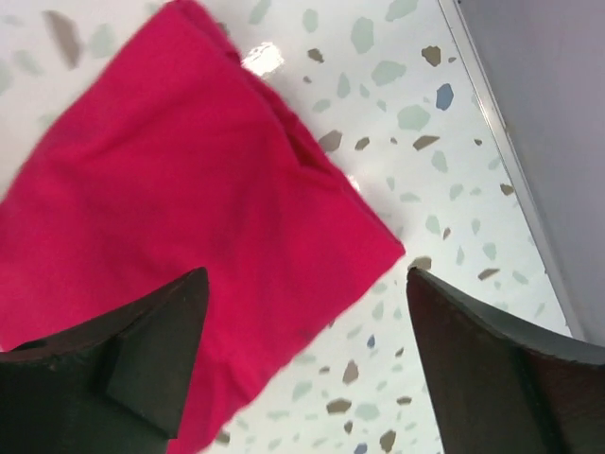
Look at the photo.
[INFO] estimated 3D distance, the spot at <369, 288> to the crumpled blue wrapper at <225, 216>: Crumpled blue wrapper not visible
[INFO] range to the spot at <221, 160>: 20.9cm
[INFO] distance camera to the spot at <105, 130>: 18.3cm
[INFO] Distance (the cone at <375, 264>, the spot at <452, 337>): Not in frame
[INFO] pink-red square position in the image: <189, 236>
